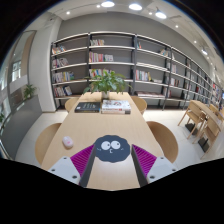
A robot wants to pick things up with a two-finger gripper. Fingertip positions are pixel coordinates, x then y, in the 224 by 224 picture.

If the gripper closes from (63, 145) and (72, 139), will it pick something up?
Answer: Yes

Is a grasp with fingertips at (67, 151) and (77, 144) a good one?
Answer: No

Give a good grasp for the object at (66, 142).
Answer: [[63, 145], [73, 139]]

